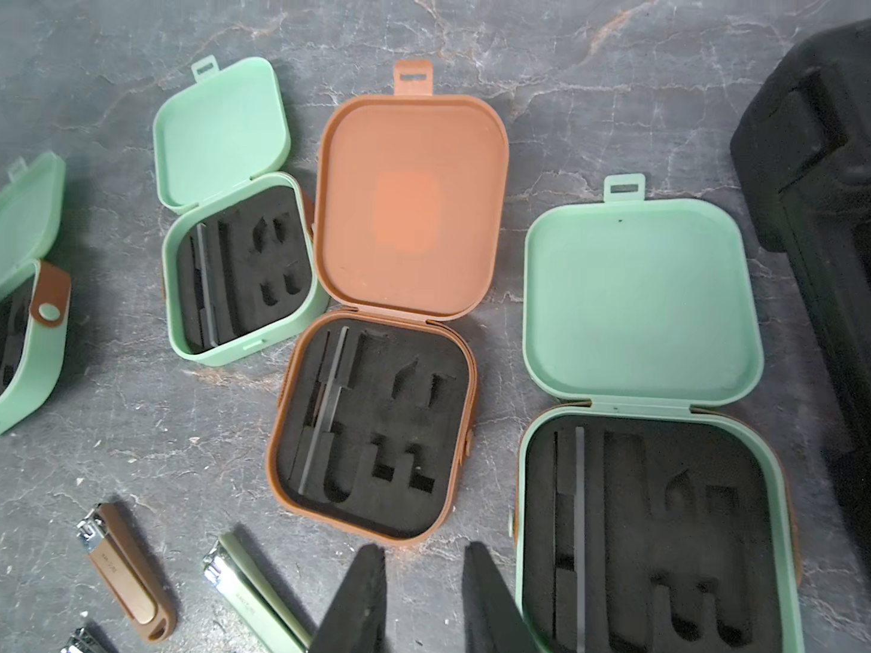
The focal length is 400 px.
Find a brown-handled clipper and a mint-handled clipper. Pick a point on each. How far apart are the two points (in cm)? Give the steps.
Brown-handled clipper: at (104, 534), depth ≈ 24.0 cm
Mint-handled clipper: at (232, 574), depth ≈ 22.1 cm
Offset in the image plane ≈ 8.6 cm
Depth offset = 24.0 - 22.1 = 1.9 cm
Total distance = sqrt(offset in the image plane^2 + depth offset^2) = sqrt(8.6^2 + 1.9^2) = 8.8 cm
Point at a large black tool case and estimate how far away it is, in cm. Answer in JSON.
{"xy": [870, 148], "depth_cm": 15.2}
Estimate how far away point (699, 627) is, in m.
0.17
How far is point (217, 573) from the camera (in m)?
0.22
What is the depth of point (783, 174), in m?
0.18
